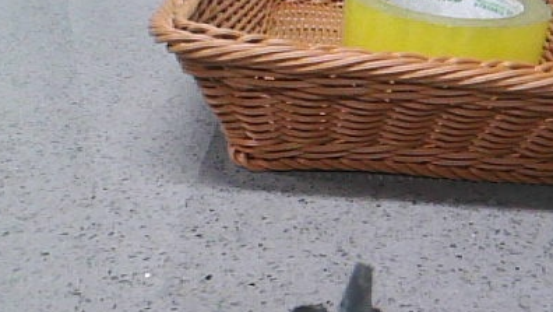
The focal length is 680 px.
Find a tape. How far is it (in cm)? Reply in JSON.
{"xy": [451, 27], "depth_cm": 32.3}
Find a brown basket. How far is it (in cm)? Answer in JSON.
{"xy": [300, 101], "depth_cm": 27.7}
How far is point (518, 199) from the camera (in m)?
0.313
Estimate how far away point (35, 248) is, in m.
0.248
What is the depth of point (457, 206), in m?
0.302
